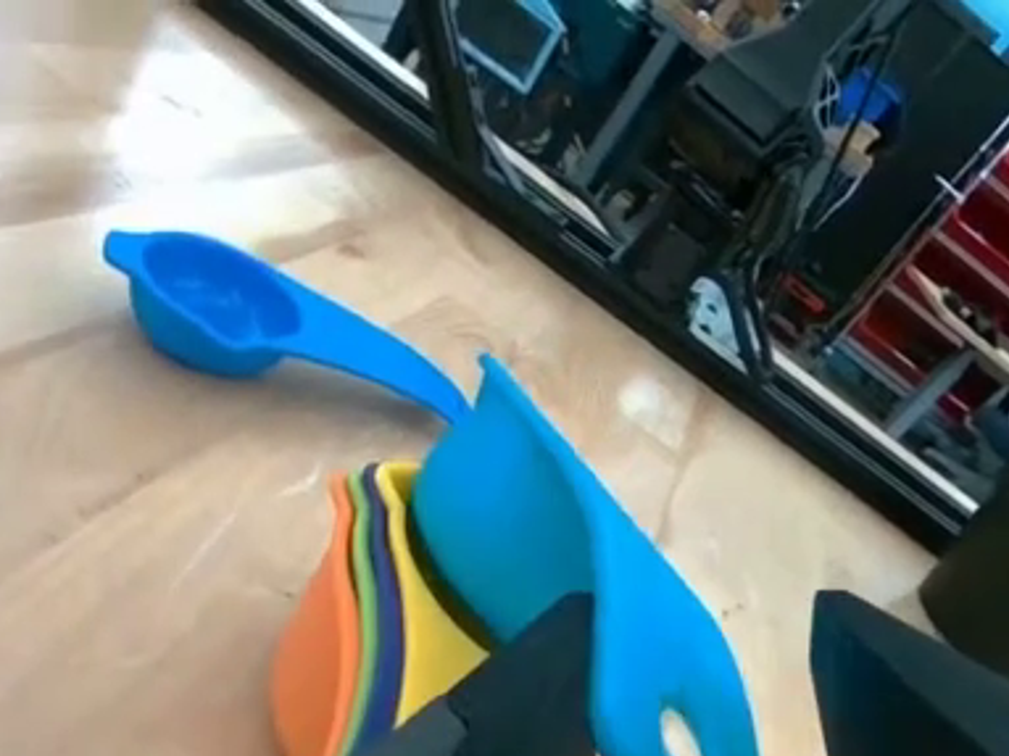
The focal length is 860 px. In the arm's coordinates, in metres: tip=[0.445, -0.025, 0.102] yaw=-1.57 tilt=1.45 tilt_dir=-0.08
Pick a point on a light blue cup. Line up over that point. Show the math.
Light blue cup: pixel (509, 514)
Spot straight below the gripper: below the picture
Offset right in the picture: about -0.021 m
Offset up in the picture: about 0.035 m
Picture right, in the arm's axes = (cos(yaw), sin(yaw)) = (cos(-1.57), sin(-1.57)) = (0.001, -1.000)
Picture up, in the arm's axes = (-sin(yaw), cos(yaw)) = (1.000, 0.001)
Move = offset right * picture right + offset up * picture up = -0.021 * (0.001, -1.000) + 0.035 * (1.000, 0.001) = (0.035, 0.021) m
New position = tip + move = (0.445, -0.025) + (0.035, 0.021) = (0.480, -0.004) m
Length of the move = sqrt(0.035^2 + 0.021^2) = 0.041 m
Already lined up (within 0.02 m)? 0.041 >= 0.02, so no
